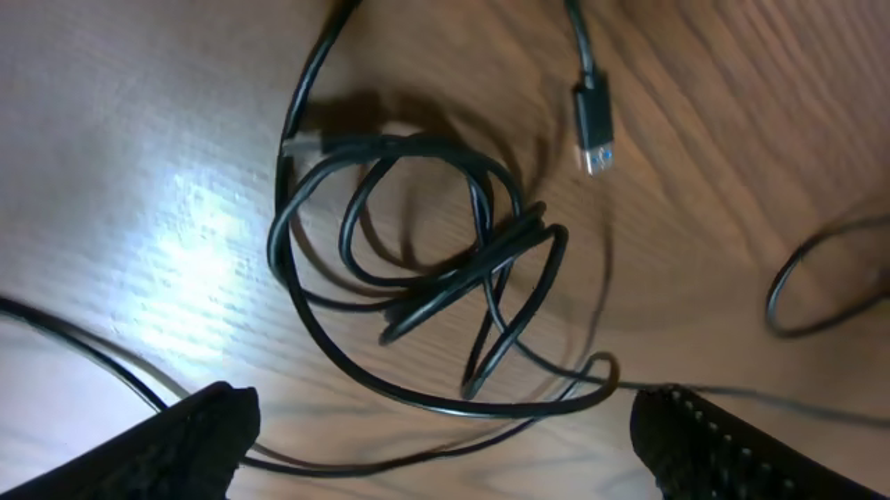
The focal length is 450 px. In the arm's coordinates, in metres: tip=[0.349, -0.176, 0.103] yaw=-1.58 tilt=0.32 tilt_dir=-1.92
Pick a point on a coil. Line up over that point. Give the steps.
Coil: pixel (416, 264)
Where the gripper would land: (366, 197)
Offset right in the picture ≈ 0.020 m
Offset up in the picture ≈ -0.040 m
Picture right, in the arm's axes = (cos(yaw), sin(yaw)) = (cos(-1.58), sin(-1.58)) = (-0.009, -1.000)
Picture up, in the arm's axes = (-sin(yaw), cos(yaw)) = (1.000, -0.009)
Move = offset right × picture right + offset up × picture up = 0.020 × (-0.009, -1.000) + (-0.040) × (1.000, -0.009) = (-0.040, -0.020) m
Target = tip + move = (0.349, -0.176) + (-0.040, -0.020) = (0.309, -0.196) m
Length of the move = √((-0.040)² + (-0.020)²) = 0.045 m
Already lined up (within 0.02 m)? 0.045 ≥ 0.02, so no
